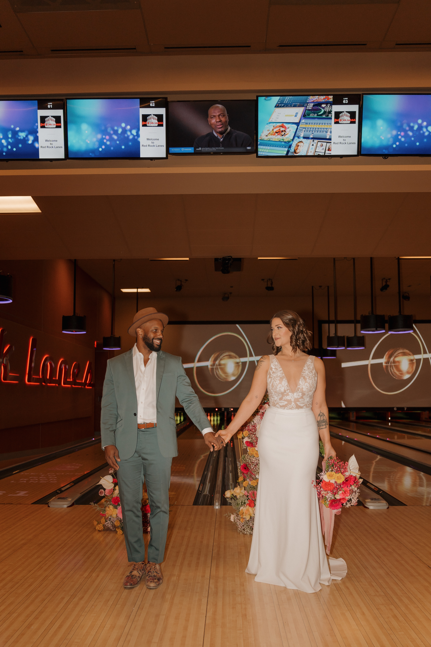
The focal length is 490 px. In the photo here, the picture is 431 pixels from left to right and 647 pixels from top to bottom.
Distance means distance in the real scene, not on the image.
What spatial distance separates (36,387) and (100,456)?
203 centimetres

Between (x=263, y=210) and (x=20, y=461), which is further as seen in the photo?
(x=20, y=461)

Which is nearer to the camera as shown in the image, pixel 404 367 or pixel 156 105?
pixel 156 105

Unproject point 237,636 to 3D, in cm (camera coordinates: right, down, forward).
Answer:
(9, 133, 209)

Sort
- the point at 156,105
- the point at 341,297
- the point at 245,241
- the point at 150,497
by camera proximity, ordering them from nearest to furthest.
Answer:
the point at 150,497
the point at 156,105
the point at 245,241
the point at 341,297

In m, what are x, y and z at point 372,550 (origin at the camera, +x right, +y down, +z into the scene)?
(1.02, 1.48, 3.20)

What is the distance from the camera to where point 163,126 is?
157 inches

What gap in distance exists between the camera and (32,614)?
7.50ft

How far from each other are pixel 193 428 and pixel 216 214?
7801mm

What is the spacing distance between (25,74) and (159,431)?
136 inches

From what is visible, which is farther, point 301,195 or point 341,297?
point 341,297

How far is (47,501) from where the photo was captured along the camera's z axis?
4.59 meters

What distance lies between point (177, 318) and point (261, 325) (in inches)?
99.4

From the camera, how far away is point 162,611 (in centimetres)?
231

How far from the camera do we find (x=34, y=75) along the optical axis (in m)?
4.23

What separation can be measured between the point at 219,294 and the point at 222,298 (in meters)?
0.24

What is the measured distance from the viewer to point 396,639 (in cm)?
206

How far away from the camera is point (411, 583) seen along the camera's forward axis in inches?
105

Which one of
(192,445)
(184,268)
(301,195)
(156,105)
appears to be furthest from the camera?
(184,268)

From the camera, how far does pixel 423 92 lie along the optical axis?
4.03m

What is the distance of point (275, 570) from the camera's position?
8.58 feet

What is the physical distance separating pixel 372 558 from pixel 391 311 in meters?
12.4

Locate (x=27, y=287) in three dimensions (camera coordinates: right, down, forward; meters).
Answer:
(-3.24, -0.62, 8.47)
